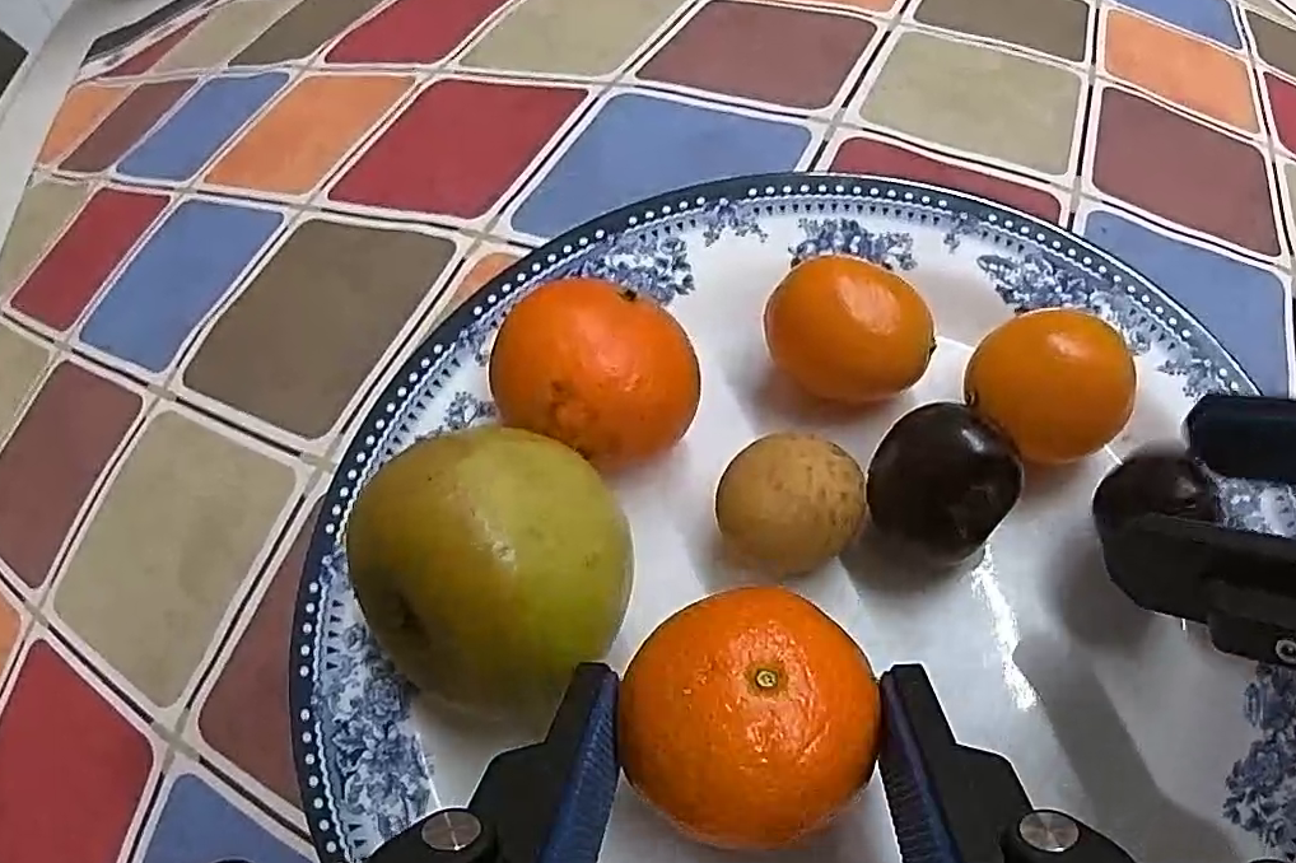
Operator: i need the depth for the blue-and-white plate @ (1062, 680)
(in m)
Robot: ~0.138 meters
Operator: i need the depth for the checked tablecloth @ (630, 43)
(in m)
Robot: ~0.243 meters
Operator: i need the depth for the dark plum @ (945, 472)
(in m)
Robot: ~0.135 meters
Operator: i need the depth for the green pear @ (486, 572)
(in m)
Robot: ~0.108 meters
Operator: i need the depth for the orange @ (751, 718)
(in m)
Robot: ~0.099 meters
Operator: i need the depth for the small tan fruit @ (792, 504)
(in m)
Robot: ~0.135 meters
